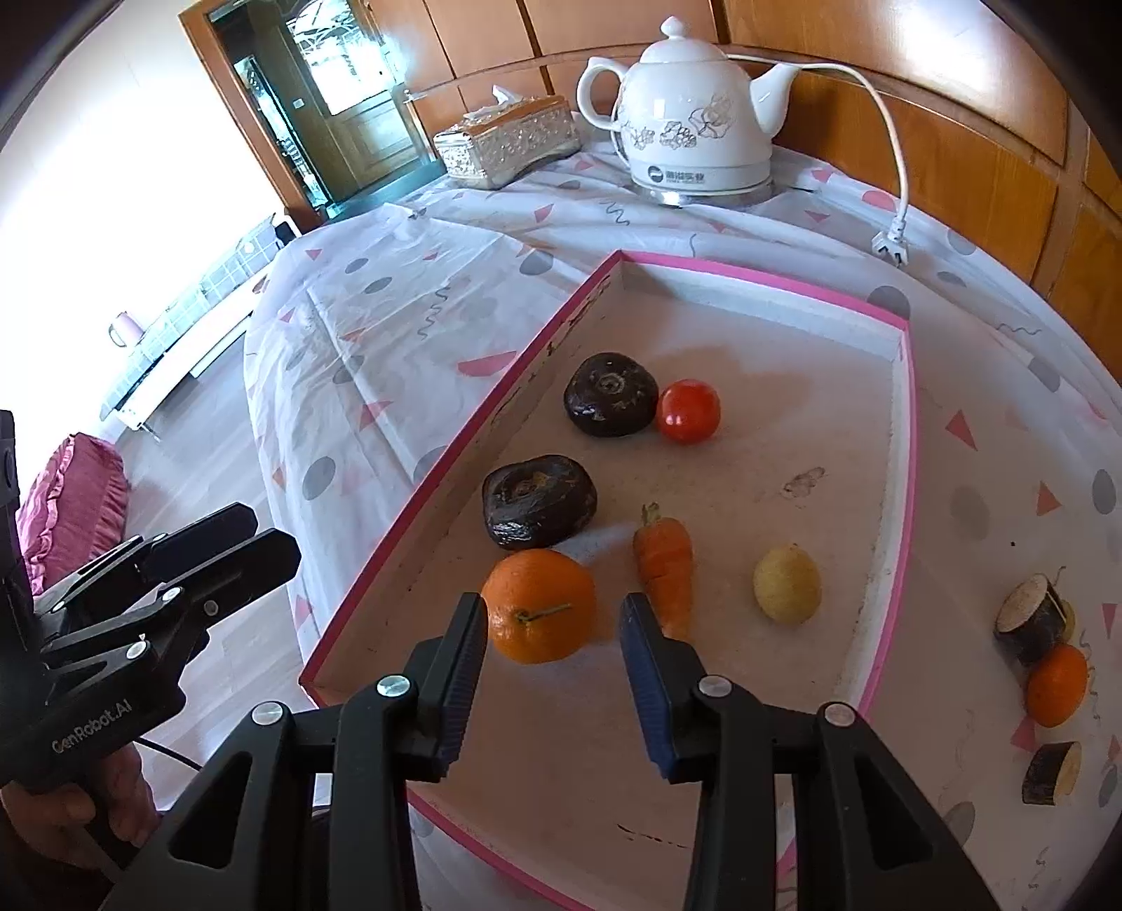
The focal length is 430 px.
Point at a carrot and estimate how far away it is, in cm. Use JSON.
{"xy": [665, 560], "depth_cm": 15.0}
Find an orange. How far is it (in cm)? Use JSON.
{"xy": [541, 606], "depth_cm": 13.4}
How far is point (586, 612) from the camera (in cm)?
14.0
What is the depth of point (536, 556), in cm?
14.6
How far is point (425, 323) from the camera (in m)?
0.311
